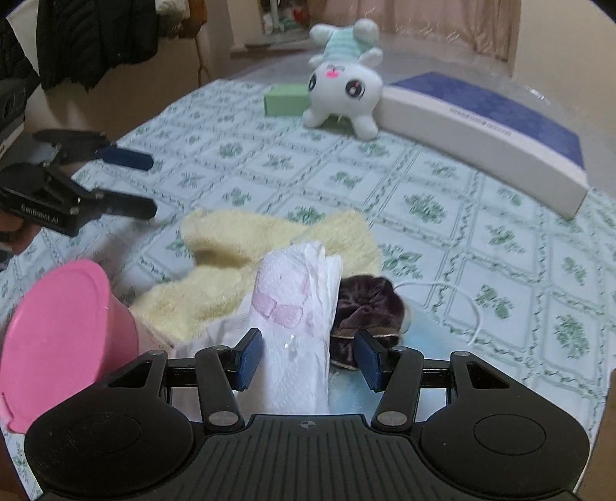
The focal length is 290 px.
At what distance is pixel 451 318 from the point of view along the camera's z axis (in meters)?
0.216

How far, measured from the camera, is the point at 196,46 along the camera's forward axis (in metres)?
1.158

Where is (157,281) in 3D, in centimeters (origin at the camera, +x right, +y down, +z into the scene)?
(-15.3, 1.6, 26.7)

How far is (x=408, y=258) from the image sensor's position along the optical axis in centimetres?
25.9

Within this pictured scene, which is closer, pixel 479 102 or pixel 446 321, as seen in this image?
pixel 446 321

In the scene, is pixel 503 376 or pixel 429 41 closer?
pixel 503 376

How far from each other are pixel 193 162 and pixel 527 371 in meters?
0.495

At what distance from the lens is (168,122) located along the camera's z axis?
1.716 feet

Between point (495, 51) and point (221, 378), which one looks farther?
point (495, 51)

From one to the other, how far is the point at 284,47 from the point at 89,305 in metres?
1.567

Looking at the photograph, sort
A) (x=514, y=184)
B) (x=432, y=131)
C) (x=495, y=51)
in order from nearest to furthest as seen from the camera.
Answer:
(x=514, y=184)
(x=432, y=131)
(x=495, y=51)

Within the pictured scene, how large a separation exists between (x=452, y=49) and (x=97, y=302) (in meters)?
1.719

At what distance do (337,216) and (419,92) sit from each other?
0.333 metres

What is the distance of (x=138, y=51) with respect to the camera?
66.2cm

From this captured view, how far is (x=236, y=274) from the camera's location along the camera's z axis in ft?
0.805

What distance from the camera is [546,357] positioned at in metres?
0.176

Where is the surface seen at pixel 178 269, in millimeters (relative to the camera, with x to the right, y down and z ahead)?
(-132, 4, 274)

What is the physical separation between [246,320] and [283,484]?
127mm

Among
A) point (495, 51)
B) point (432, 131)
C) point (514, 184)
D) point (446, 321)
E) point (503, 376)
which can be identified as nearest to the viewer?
point (503, 376)

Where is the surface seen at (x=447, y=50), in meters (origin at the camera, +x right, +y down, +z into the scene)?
(0.705, -1.081, 1.018)

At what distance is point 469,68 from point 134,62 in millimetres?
1247

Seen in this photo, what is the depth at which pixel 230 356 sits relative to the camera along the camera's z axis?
10.5 centimetres

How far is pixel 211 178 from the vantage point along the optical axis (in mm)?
371
